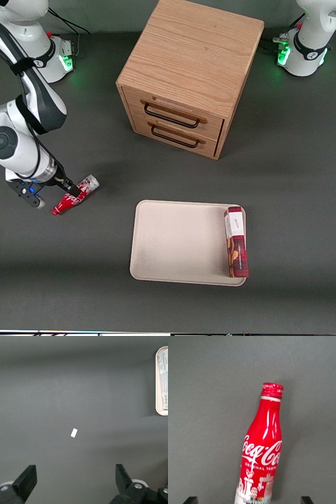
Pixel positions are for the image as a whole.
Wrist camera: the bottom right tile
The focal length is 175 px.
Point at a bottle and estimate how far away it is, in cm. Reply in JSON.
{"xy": [259, 467], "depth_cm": 21.1}
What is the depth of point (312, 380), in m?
0.249
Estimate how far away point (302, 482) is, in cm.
27.5
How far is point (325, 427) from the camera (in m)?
0.261
